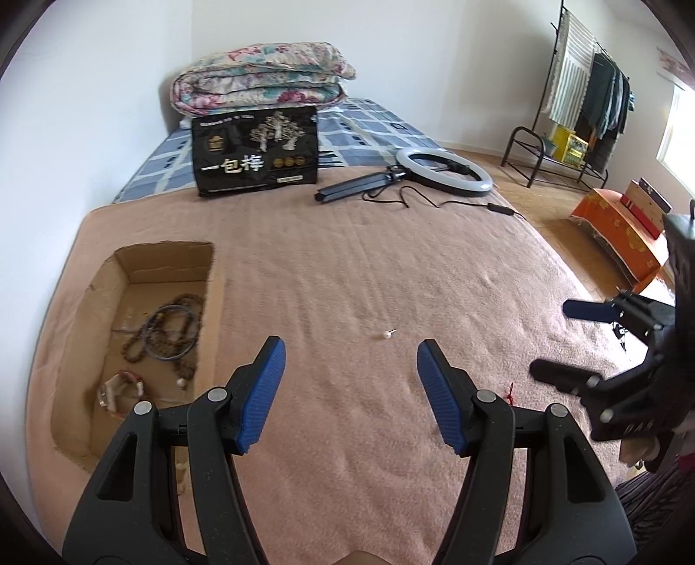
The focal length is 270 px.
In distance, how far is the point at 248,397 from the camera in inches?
3.00

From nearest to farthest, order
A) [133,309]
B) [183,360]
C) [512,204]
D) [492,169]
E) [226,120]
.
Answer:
[183,360] < [133,309] < [226,120] < [512,204] < [492,169]

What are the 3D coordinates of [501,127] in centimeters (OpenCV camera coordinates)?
(123.3, -118.1, 167.3)

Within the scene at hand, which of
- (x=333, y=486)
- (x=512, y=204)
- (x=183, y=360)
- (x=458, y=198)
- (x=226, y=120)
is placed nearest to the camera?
(x=333, y=486)

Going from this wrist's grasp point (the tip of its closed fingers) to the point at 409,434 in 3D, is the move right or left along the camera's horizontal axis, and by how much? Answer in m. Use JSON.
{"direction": "right", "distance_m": 0.056}

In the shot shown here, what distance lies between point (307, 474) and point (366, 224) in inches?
13.95

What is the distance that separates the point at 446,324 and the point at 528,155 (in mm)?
2413

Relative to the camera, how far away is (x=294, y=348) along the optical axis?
10.38 inches

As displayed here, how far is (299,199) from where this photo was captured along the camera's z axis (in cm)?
45.5

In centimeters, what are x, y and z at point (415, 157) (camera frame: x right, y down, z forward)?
(18.2, -31.7, 66.5)

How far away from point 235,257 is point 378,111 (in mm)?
1121

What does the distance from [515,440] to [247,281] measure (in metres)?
0.32

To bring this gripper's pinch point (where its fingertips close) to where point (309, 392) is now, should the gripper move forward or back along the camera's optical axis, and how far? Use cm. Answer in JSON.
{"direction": "forward", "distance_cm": 10.3}

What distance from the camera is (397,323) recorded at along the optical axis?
298 millimetres

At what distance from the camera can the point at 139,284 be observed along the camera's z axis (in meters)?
0.28

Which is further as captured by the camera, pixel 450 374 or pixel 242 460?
pixel 242 460

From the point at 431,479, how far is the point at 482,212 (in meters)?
0.49

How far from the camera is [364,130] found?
0.82m

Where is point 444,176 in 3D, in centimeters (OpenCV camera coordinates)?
(20.3, -20.6, 51.6)

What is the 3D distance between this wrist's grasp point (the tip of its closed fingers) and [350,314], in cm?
17.0

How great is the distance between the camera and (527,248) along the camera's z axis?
423 mm

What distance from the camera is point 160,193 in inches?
18.65

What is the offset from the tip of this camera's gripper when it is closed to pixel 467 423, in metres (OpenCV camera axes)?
(0.036, 0.011, -0.064)

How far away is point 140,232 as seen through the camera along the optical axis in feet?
1.18

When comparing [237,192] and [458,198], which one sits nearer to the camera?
[237,192]

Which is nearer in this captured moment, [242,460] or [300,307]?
[242,460]

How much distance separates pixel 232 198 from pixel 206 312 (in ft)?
0.97
